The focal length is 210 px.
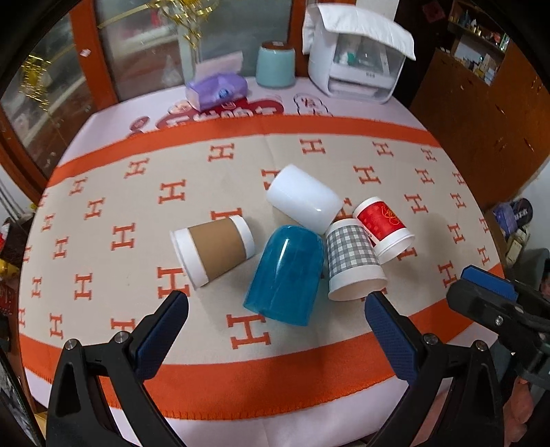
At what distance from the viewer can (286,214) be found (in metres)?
0.29

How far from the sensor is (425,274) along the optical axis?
0.908 feet

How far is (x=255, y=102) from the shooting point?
17.96 inches

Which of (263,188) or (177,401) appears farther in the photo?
(263,188)

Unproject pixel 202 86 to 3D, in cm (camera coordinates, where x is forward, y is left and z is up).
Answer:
(38.4, 16.4, 34.0)

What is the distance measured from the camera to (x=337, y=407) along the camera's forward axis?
0.19 m

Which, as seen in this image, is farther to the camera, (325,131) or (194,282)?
(325,131)

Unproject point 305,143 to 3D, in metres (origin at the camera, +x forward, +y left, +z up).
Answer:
(0.385, -0.061, 0.174)

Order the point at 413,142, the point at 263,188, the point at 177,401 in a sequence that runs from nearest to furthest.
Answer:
1. the point at 177,401
2. the point at 263,188
3. the point at 413,142

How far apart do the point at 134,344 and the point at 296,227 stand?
0.20 metres

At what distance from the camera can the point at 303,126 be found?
1.358 feet

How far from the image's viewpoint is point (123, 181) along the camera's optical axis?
0.32 meters

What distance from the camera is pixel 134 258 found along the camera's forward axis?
0.26m

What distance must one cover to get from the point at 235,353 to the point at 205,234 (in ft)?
0.47

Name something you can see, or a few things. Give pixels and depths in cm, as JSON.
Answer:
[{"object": "grey-checked paper cup", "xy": [354, 261], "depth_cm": 21.3}, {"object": "woven orange-and-beige cloth", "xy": [137, 193], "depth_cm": 30.8}, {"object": "brown-sleeved paper cup", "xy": [212, 251], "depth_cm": 22.4}, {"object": "translucent blue plastic cup", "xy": [287, 275], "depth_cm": 21.4}, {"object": "red printed paper cup", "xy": [383, 225], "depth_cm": 24.3}, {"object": "smooth white plastic cup", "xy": [302, 198], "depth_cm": 26.4}]

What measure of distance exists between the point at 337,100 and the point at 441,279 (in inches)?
20.48

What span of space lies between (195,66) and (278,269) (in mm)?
433

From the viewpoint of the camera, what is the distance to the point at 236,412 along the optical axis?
0.592 feet
